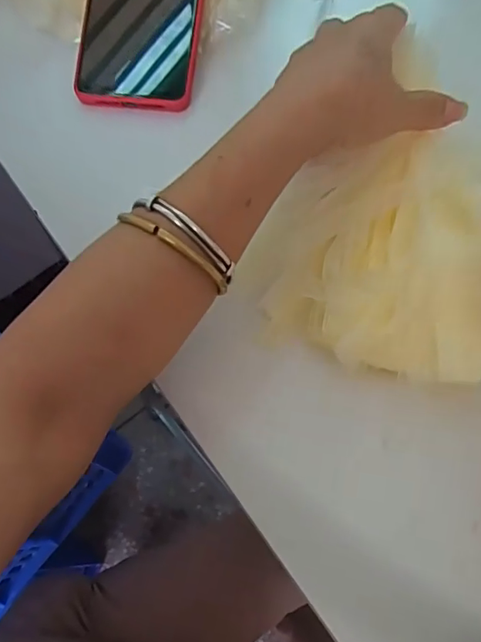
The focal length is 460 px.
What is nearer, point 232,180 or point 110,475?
point 232,180

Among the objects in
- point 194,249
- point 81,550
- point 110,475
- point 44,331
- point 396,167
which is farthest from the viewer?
point 81,550

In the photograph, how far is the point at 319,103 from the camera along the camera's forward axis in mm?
242

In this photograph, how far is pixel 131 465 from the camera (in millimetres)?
973

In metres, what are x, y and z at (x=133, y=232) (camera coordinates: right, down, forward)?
(-0.049, -0.037, 0.216)

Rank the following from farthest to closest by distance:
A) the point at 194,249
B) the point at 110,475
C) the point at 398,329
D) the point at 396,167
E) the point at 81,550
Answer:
the point at 81,550
the point at 110,475
the point at 396,167
the point at 398,329
the point at 194,249

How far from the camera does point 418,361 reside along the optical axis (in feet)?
0.868

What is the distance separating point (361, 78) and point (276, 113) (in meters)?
0.049

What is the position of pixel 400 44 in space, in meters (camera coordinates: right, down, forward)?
(0.094, -0.160, 0.326)

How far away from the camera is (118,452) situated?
571mm

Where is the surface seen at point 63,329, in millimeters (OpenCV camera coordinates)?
(-77, 5, 196)

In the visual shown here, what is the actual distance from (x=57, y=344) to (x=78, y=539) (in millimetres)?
837

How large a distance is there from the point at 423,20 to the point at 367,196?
35.9cm

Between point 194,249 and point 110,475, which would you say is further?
point 110,475

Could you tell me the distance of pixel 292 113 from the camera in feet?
0.777

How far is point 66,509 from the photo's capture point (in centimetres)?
50.9

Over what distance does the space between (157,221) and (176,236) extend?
0.011 meters

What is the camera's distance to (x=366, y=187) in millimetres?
297

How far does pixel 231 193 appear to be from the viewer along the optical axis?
232 mm

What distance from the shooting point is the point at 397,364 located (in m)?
0.265

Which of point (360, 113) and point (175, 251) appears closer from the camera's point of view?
point (175, 251)

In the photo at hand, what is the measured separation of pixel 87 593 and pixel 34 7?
19.29 inches

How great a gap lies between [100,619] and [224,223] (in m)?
0.357
